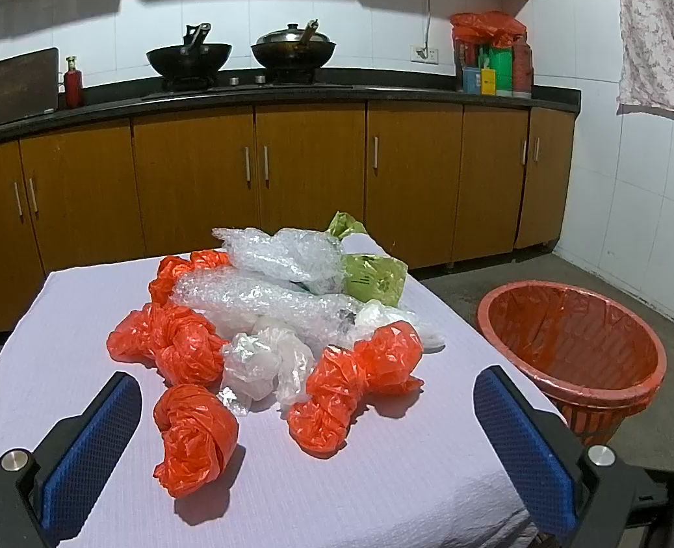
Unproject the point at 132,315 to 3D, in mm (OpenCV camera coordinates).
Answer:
(-205, 44, 364)

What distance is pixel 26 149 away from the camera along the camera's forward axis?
2.971 ft

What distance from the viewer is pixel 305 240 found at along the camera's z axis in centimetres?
43.9

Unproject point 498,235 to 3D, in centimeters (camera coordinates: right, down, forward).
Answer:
(72.5, -16.4, 167.5)

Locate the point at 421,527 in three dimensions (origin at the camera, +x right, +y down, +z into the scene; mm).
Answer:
(63, 181, 239)

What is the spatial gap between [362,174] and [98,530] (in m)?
1.279

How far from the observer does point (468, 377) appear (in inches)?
14.60

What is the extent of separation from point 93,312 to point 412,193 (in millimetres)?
1202

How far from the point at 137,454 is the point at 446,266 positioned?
60.72 inches

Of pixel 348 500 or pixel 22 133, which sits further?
pixel 22 133

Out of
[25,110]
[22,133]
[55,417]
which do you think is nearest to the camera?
[55,417]

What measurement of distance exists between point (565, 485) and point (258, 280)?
14.72 inches

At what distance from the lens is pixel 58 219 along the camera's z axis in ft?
3.382

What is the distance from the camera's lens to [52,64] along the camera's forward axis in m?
1.178

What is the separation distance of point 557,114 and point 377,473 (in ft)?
5.923

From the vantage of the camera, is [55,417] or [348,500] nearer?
[348,500]

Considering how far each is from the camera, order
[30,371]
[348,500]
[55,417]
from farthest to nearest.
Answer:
[30,371]
[55,417]
[348,500]

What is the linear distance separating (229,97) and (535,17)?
1.701 m

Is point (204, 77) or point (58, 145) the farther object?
point (204, 77)

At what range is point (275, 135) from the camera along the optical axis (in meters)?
1.186

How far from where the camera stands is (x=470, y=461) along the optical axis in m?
0.286

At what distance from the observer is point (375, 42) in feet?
5.498

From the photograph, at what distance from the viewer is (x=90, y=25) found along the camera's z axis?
120.4cm
